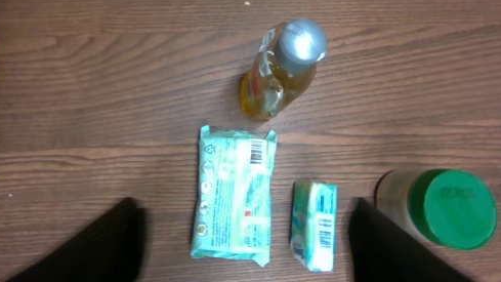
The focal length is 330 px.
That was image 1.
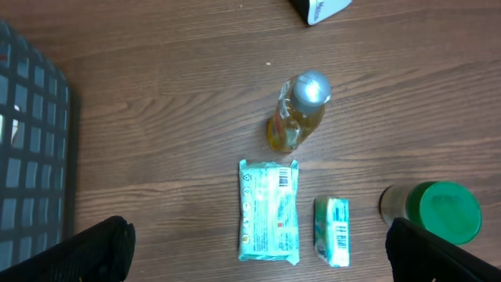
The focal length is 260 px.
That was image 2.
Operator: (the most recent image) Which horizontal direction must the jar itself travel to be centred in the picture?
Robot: left
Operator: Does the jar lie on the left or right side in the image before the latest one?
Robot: right
